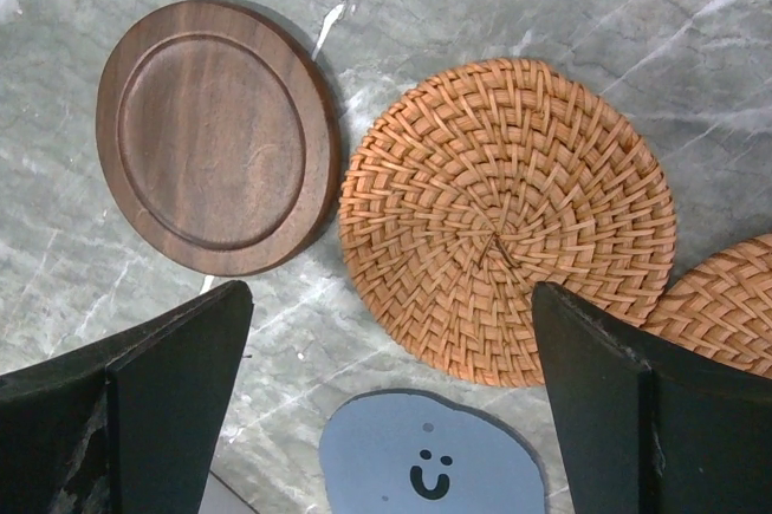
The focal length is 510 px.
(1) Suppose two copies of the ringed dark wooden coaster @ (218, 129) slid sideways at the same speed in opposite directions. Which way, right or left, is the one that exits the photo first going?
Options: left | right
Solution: left
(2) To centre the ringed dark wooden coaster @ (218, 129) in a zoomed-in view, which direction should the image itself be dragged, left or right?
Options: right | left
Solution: right
